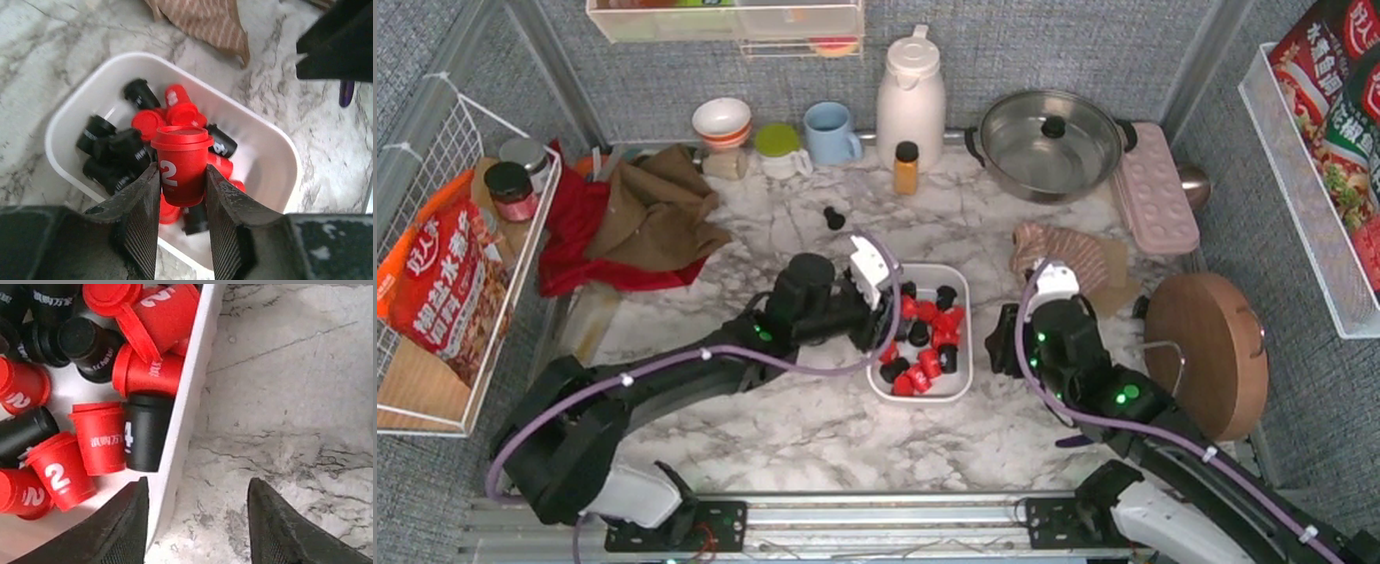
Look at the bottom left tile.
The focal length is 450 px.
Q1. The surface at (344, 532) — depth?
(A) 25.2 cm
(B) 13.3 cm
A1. A

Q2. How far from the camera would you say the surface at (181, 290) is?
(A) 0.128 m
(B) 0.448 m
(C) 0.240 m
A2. C

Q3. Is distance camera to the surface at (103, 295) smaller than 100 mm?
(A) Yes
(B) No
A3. B

